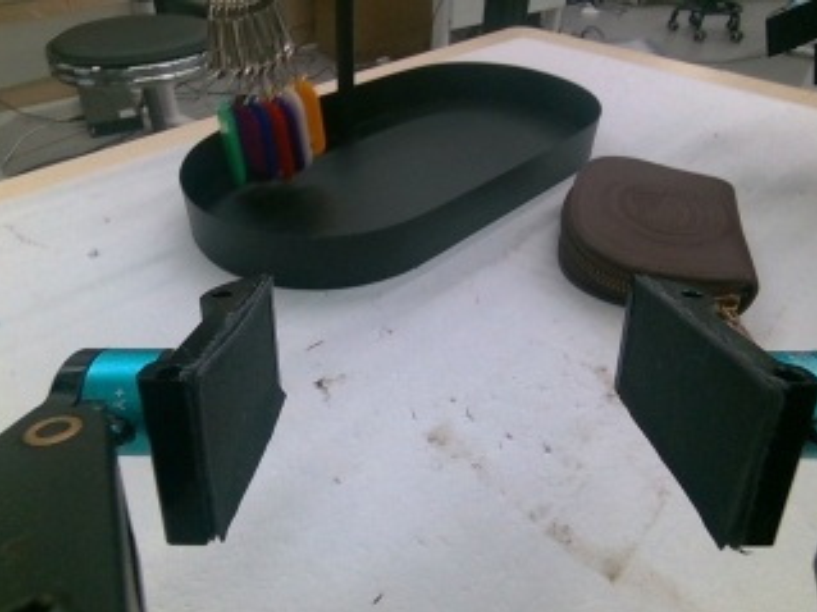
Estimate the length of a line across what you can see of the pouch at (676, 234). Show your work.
Physical size: about 8.3 cm
Edges: (562, 225), (743, 240)
Apparent size = sqrt((743 - 562)^2 + (240 - 225)^2) = 182 px
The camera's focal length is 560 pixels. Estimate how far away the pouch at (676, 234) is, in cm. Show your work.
Depth = focal length * physical size / apparent size = 560 * 8.3 / 182 = 25.5 cm
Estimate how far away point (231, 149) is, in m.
0.296
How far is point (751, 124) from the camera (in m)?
0.432
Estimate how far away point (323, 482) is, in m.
0.187
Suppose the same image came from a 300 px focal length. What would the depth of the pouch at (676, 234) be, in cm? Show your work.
Depth = focal length * physical size / apparent size = 300 * 8.3 / 182 = 13.7 cm
